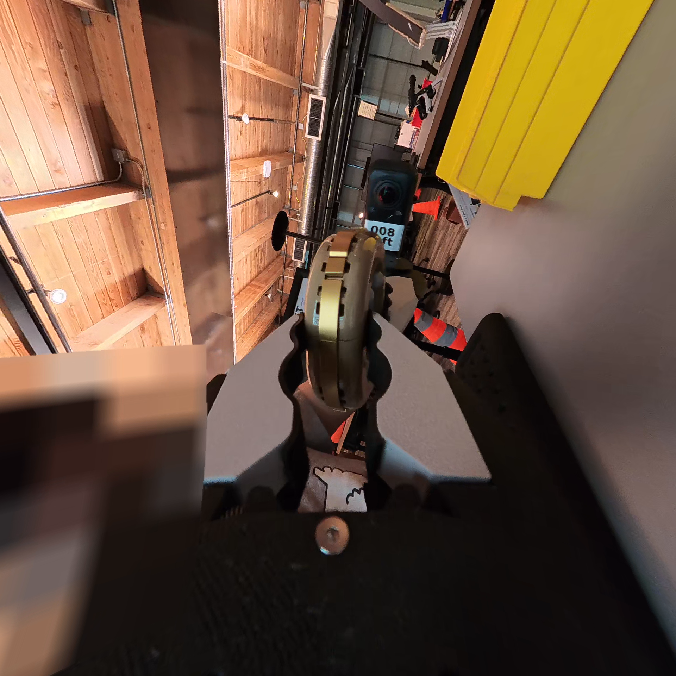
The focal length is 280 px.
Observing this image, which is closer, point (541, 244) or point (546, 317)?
point (546, 317)

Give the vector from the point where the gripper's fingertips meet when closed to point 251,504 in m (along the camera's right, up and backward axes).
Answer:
(-0.016, -0.047, 0.095)

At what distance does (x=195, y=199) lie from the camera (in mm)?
2783

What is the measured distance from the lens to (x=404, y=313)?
194mm

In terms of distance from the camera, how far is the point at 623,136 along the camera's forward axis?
0.226 metres

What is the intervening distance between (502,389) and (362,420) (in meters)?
2.504

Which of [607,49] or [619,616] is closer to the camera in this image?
[619,616]

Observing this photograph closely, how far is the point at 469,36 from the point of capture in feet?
3.574

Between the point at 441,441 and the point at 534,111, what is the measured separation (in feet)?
1.181

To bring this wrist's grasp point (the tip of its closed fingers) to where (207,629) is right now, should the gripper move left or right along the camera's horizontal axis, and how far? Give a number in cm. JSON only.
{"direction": "left", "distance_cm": 1.7}

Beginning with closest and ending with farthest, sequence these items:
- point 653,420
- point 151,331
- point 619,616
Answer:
point 619,616
point 653,420
point 151,331

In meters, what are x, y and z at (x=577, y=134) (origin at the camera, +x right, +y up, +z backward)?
(0.238, 0.202, -0.282)

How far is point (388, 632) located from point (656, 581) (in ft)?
0.580

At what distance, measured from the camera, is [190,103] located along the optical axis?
2.325m

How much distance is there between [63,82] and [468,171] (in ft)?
10.912

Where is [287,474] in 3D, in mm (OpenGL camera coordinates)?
(-13, -35, -73)

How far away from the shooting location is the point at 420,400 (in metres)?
0.083

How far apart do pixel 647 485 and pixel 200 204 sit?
3362mm

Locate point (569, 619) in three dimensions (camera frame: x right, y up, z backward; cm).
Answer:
(3.4, -4.1, -4.1)

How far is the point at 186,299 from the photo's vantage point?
3.514 m

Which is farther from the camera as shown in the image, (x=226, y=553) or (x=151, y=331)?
(x=151, y=331)

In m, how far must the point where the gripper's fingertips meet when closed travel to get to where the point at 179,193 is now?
3.338

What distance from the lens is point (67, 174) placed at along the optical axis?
2320 millimetres

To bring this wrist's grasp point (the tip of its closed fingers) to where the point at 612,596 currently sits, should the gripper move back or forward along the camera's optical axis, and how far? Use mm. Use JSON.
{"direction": "back", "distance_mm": 23}

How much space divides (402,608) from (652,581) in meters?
0.176

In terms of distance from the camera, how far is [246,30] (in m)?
3.968

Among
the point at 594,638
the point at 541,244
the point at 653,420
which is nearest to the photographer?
the point at 594,638
